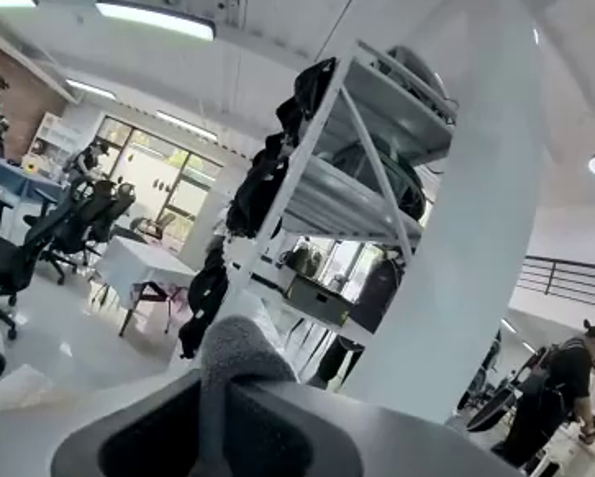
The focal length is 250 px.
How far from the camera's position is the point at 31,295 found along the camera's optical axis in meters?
1.137

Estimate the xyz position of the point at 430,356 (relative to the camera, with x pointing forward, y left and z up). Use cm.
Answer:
(57.0, -33.3, -27.2)

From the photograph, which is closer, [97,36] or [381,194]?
[381,194]

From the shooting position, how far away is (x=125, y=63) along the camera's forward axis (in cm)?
273.2

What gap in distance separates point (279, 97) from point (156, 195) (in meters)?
2.630

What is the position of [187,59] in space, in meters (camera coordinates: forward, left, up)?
(2.534, 1.206, 2.282)

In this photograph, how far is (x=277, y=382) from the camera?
0.093m

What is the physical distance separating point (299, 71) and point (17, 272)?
2.627 metres

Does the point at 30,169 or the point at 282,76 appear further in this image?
the point at 282,76

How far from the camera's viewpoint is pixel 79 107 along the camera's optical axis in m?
3.403

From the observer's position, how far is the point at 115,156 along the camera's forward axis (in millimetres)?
3546

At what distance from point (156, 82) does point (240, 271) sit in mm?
4120

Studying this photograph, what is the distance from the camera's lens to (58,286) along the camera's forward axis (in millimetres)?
1493

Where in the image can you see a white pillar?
(477, 268)

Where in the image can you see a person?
(567, 389)

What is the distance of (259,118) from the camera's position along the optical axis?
357.0cm

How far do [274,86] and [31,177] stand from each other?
275.5cm

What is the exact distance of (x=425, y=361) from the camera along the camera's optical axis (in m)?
0.572

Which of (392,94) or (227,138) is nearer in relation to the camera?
(392,94)

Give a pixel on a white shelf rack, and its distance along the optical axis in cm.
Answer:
(371, 192), 82.1 cm
